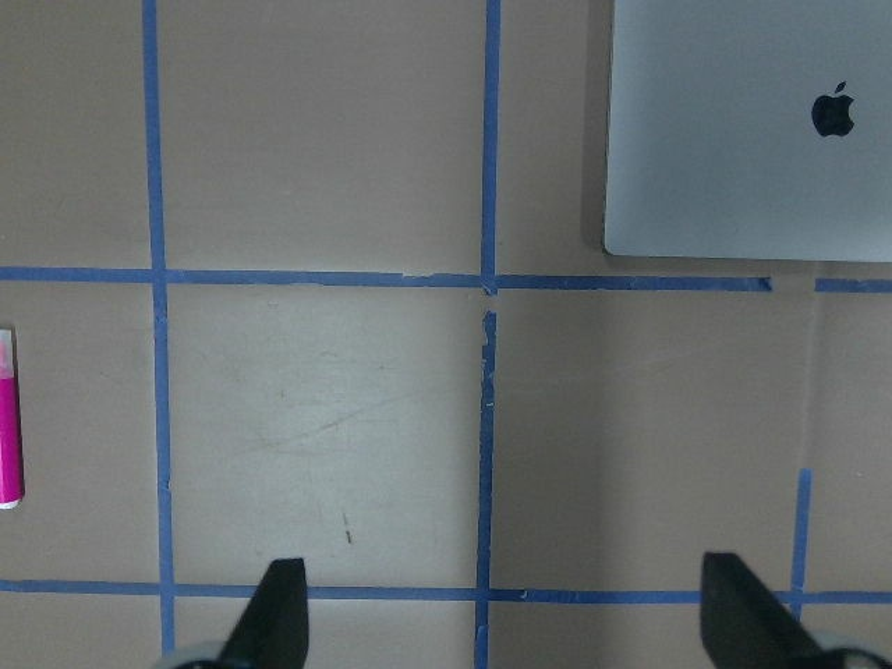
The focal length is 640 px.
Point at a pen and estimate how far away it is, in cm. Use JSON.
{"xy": [7, 420], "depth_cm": 47.1}
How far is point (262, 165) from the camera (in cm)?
45.8
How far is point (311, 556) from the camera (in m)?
0.492
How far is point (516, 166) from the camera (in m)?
0.457
